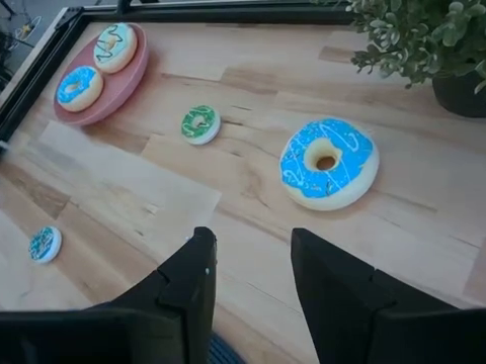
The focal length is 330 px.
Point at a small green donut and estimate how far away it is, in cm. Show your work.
Location: (199, 124)
Edge pixels: (200, 105), (200, 145)
Span in pixels = 145 - 105 = 40 px
Actual span ≈ 4.9 cm
Depth = focal length * actual span / span in pixels = 330 * 4.9 / 40 = 40.4 cm
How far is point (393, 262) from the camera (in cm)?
24.4
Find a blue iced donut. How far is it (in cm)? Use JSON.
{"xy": [328, 163], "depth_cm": 28.8}
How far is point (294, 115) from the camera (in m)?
0.341
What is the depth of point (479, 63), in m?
0.155
